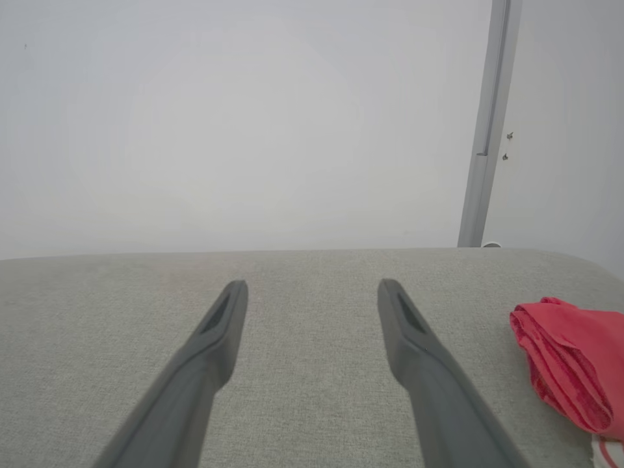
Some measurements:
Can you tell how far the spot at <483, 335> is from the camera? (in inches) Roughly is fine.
12 in

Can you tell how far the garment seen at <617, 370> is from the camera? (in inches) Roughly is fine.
8 in

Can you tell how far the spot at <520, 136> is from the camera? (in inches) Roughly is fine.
25 in

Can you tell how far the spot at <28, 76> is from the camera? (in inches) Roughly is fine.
22 in

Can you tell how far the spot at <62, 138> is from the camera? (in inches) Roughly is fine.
24 in

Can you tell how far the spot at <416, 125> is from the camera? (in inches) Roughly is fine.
23 in

